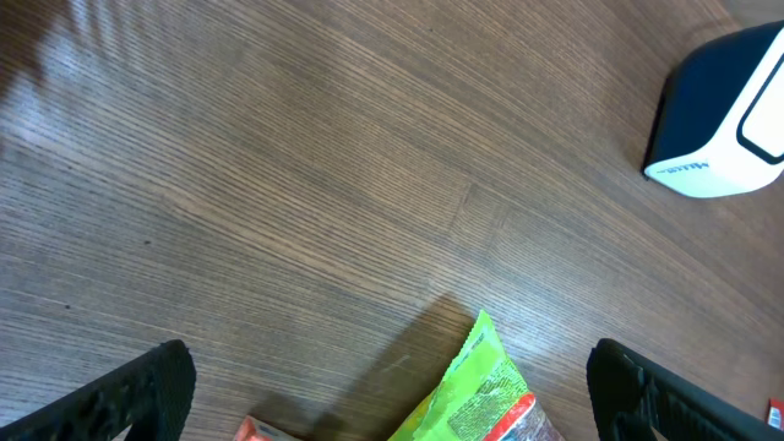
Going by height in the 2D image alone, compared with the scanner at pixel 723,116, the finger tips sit lower.
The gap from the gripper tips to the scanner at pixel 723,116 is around 0.33 m.
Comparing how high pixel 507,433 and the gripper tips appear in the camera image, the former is lower.
